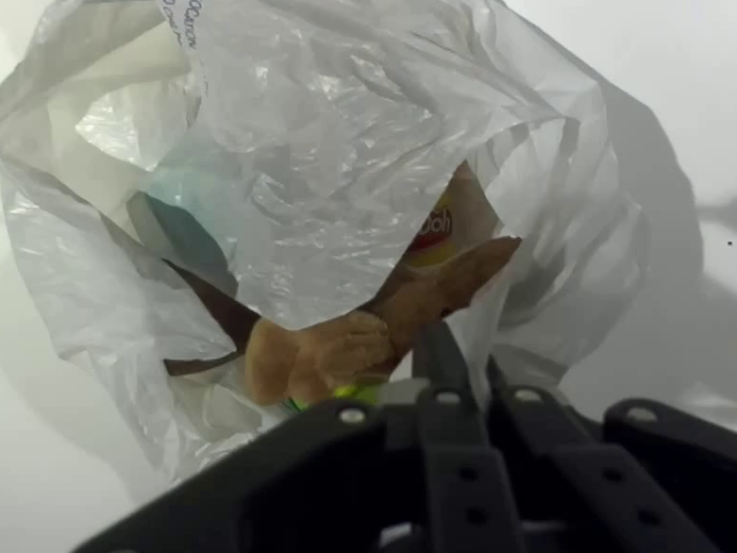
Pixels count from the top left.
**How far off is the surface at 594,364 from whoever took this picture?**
Roughly 0.357 m

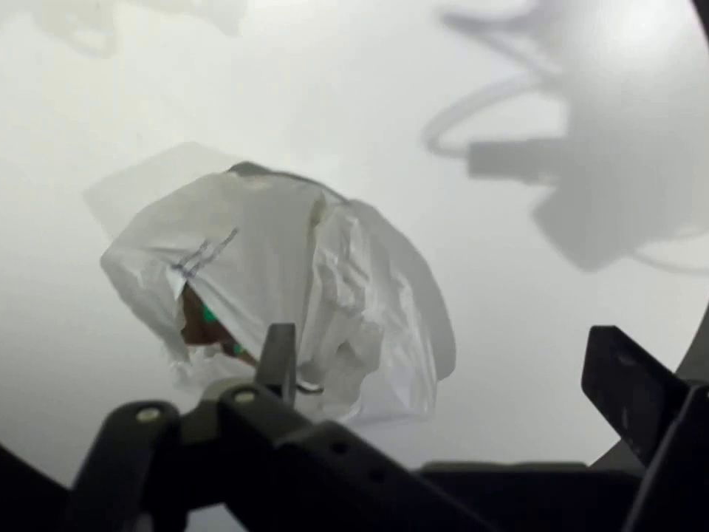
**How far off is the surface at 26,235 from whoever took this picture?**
Roughly 0.616 m

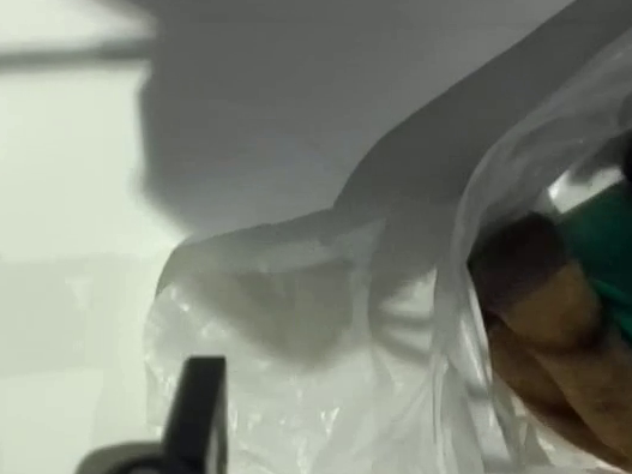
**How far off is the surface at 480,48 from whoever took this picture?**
Roughly 0.252 m

